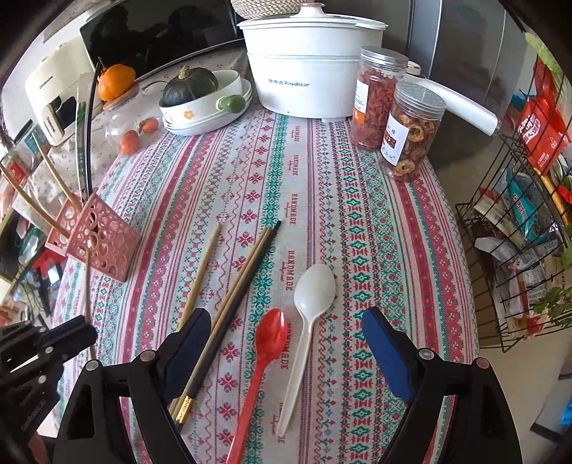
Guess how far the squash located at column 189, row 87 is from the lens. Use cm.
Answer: Along the camera's viewing axis, the squash located at column 189, row 87 is 24.9 cm out.
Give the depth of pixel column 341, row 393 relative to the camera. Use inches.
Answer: The depth of pixel column 341, row 393 is 5.9 in.
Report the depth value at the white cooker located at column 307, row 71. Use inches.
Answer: The white cooker located at column 307, row 71 lies at roughly 8.6 in from the camera.
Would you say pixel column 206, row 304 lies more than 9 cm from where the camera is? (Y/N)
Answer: Y
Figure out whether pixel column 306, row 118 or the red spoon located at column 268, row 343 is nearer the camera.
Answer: Of the red spoon located at column 268, row 343 and pixel column 306, row 118, the shallower in depth is the red spoon located at column 268, row 343.
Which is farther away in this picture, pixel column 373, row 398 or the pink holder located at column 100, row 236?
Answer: Given pixel column 373, row 398 and the pink holder located at column 100, row 236, the farther one from the lens is the pink holder located at column 100, row 236.
